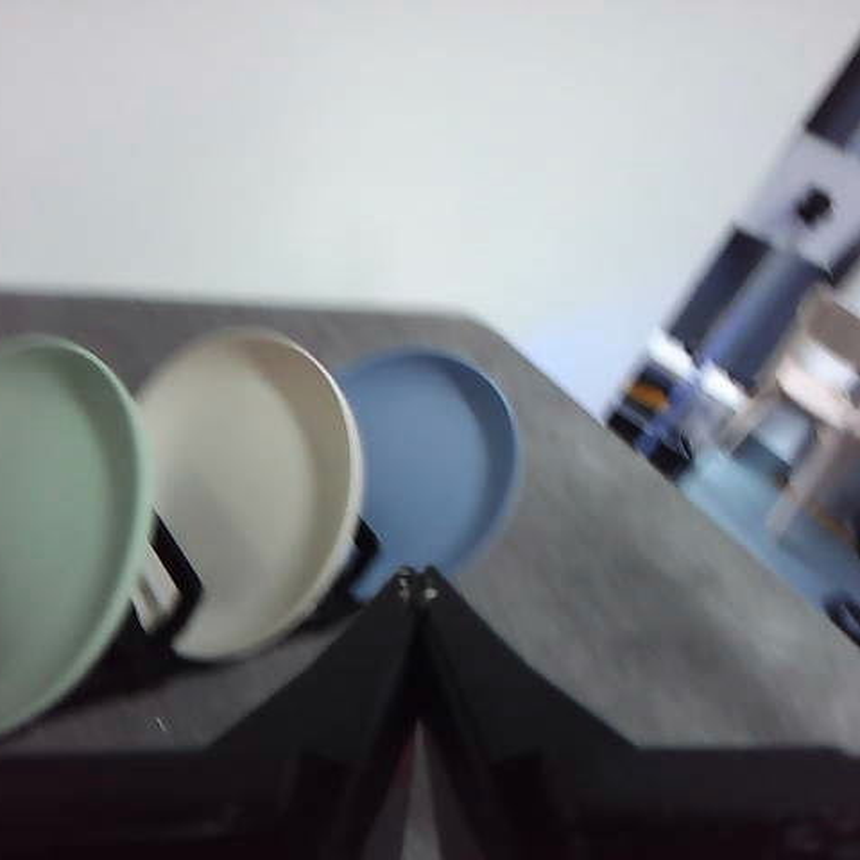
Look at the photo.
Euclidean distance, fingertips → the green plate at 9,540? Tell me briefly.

35.8 centimeters, roughly.

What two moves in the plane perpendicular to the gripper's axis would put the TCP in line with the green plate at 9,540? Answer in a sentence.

The gripper should go 20.9 centimeters left and 12.8 centimeters down.

